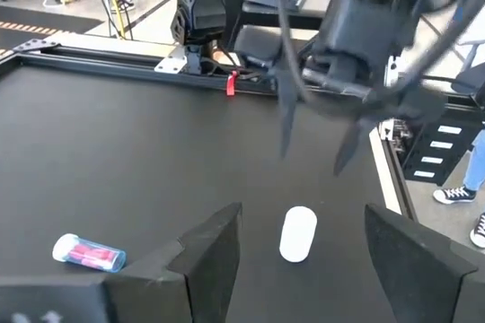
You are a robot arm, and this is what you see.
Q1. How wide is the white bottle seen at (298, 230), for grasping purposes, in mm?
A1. 32 millimetres or so.

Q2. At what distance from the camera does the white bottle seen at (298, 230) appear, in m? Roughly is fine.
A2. The camera is 0.29 metres from the white bottle seen at (298, 230).

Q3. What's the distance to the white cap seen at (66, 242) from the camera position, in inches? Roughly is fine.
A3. Its depth is about 11 inches.

